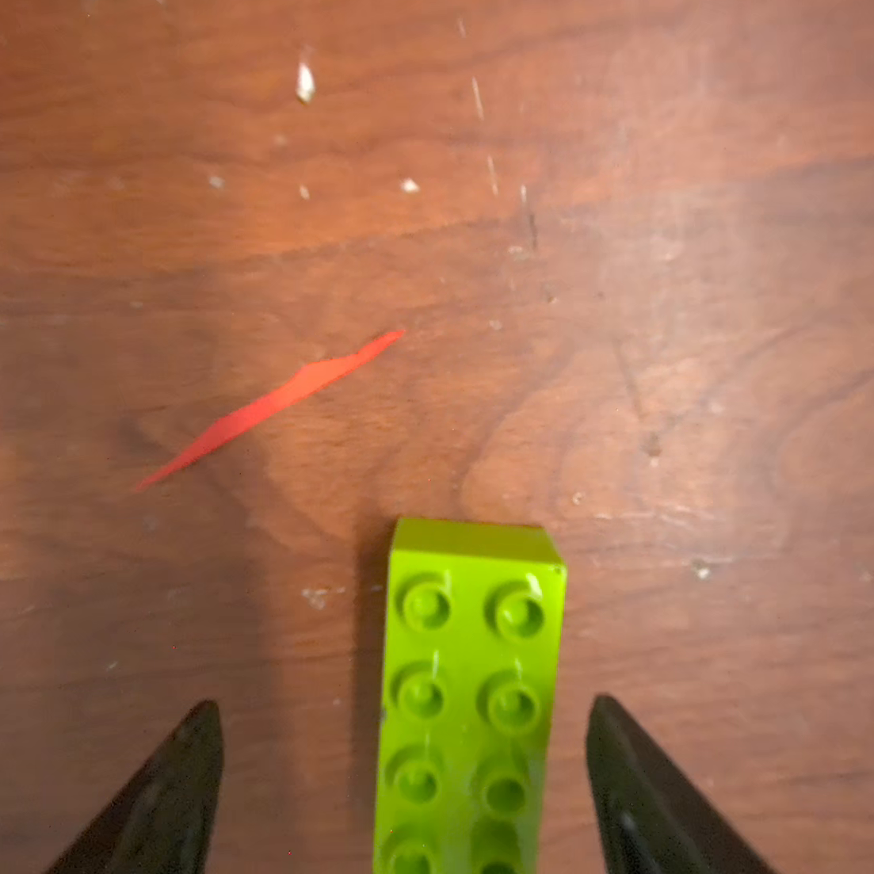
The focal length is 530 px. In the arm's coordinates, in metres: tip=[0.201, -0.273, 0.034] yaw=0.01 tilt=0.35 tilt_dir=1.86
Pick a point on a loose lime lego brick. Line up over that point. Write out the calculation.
Loose lime lego brick: pixel (472, 696)
Where the gripper would land: (411, 713)
Offset right in the picture ≈ 0.011 m
Offset up in the picture ≈ 0.003 m
Picture right, in the arm's axes = (cos(yaw), sin(yaw)) = (cos(0.01), sin(0.01)) = (1.000, 0.010)
Picture up, in the arm's axes = (-sin(yaw), cos(yaw)) = (-0.010, 1.000)
Move = offset right × picture right + offset up × picture up = 0.011 × (1.000, 0.010) + 0.003 × (-0.010, 1.000) = (0.011, 0.003) m
Goal = tip + move = (0.201, -0.273) + (0.011, 0.003) = (0.212, -0.270) m
Distance to move = √(0.011² + 0.003²) = 0.011 m
Lined up before moving (within 0.02 m)? 0.011 < 0.02, so yes
